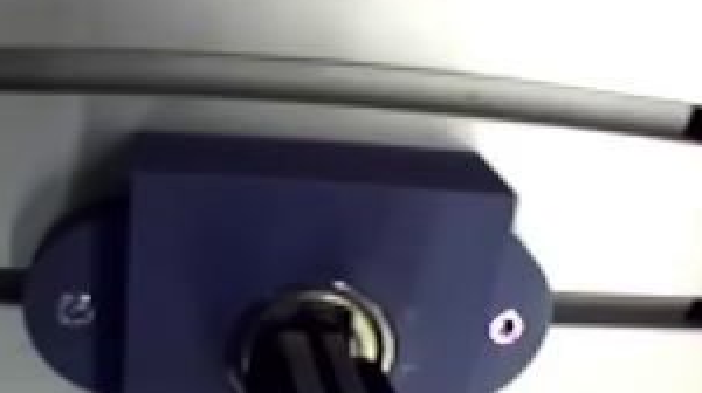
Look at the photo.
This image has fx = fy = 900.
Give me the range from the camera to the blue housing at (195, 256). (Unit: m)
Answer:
0.17 m
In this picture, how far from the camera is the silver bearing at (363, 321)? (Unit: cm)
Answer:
18 cm
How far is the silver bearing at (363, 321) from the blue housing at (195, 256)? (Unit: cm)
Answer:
4 cm
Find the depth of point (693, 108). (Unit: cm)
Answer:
22 cm
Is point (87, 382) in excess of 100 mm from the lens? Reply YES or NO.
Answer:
YES
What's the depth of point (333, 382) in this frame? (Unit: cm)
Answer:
16 cm
